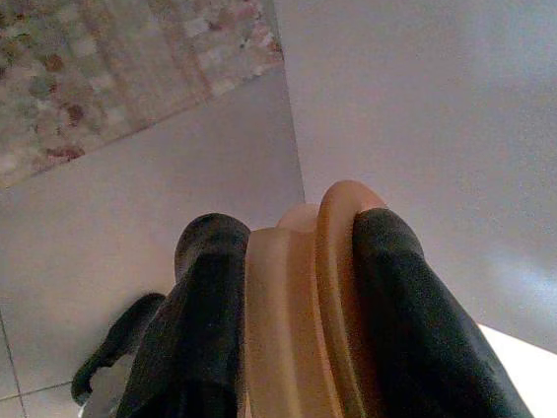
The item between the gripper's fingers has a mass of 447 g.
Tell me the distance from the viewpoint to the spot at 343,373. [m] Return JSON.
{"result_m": 0.064}
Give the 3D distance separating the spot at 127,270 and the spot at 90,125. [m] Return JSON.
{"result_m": 0.218}
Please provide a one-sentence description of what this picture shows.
Two black gripper fingers are positioned around a peach-coloured object above a pale tiled floor, with a smooth white surface to the right and a patterned textile at the upper left.
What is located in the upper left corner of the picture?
A patterned rug or mat
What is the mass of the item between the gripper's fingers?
447 g
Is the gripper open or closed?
Partly open, closed around an object
